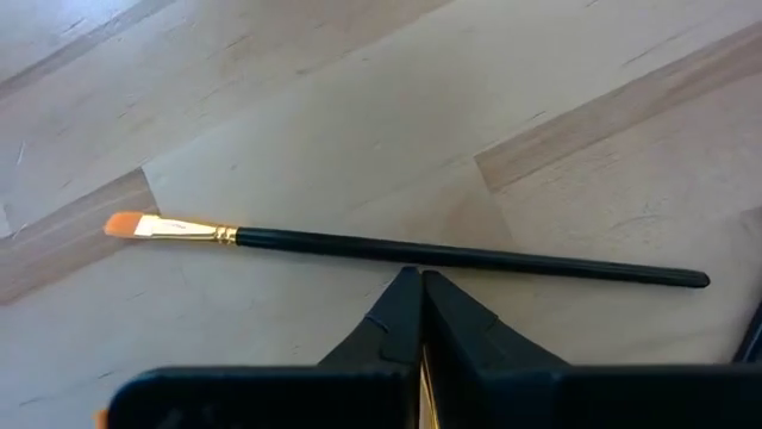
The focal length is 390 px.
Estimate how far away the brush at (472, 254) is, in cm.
11.4
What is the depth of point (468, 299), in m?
0.085
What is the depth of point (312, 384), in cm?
3.5
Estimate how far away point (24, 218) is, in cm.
12.8
